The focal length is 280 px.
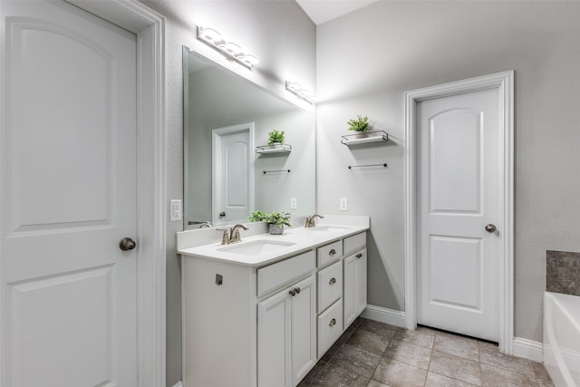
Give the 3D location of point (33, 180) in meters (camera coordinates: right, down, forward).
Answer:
(-1.07, -0.05, 1.16)

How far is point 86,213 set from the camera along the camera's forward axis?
4.31 ft

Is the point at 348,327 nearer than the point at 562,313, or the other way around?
the point at 562,313

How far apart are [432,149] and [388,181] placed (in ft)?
1.50

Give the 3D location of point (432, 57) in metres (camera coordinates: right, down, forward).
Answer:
(1.22, -1.16, 2.36)

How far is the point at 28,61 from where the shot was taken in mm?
1140

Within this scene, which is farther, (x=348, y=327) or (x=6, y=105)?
(x=348, y=327)

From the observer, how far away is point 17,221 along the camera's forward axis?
112 centimetres

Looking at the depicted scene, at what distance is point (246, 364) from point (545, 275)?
2.11 meters

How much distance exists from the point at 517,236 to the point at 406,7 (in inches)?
83.2

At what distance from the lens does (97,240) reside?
4.42 feet

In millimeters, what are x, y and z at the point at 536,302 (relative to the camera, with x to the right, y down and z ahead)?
(1752, 774, 1973)

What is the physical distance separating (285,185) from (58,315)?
67.9 inches

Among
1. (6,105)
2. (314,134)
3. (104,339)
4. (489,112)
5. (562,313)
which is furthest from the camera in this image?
(314,134)

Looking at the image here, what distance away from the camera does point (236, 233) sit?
1826mm

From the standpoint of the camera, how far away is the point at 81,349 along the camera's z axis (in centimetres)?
129

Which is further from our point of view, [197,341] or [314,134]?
[314,134]

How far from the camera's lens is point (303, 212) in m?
2.75

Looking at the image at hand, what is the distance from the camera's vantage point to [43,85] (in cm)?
118

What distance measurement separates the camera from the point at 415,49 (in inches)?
96.0

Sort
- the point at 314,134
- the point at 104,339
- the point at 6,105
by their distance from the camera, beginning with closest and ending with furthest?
the point at 6,105, the point at 104,339, the point at 314,134

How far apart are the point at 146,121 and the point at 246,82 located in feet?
2.82

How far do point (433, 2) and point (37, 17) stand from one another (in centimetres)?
272
